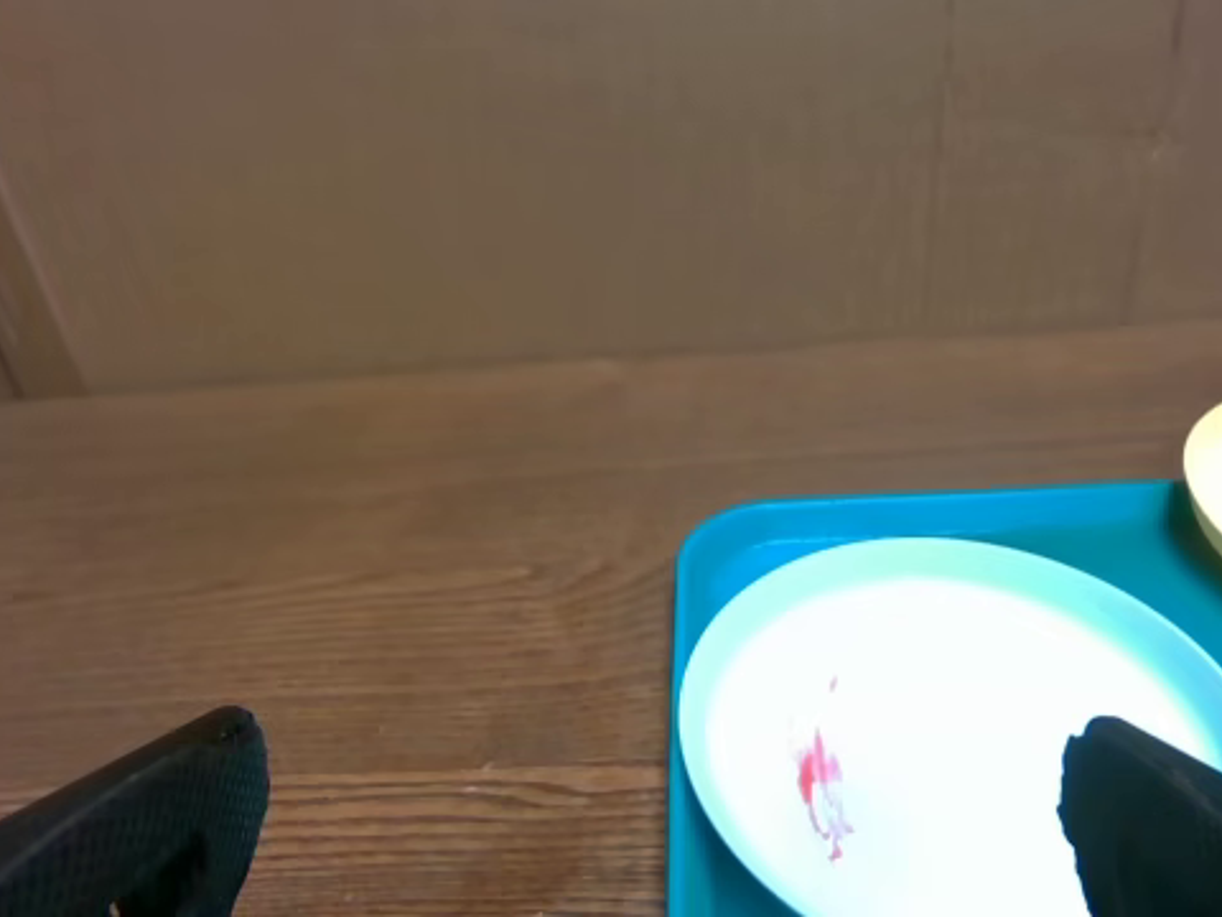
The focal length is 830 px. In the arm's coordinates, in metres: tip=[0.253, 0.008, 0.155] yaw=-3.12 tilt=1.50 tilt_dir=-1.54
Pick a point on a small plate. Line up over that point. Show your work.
Small plate: pixel (905, 666)
Going straight down, the gripper lands: below the picture
Gap right in the picture ≈ 0.081 m
Gap up in the picture ≈ 0.172 m
Picture right, in the arm's axes = (cos(yaw), sin(yaw)) = (cos(-3.12), sin(-3.12)) = (-1.000, -0.022)
Picture up, in the arm's axes = (-sin(yaw), cos(yaw)) = (0.022, -1.000)
Move = gap right * picture right + gap up * picture up = 0.081 * (-1.000, -0.022) + 0.172 * (0.022, -1.000) = (-0.077, -0.174) m
Target = tip + move = (0.253, 0.008) + (-0.077, -0.174) = (0.176, -0.166) m
Length of the move = sqrt((-0.077)^2 + (-0.174)^2) = 0.190 m
Lined up before moving (within 0.02 m)? 0.190 >= 0.02, so no
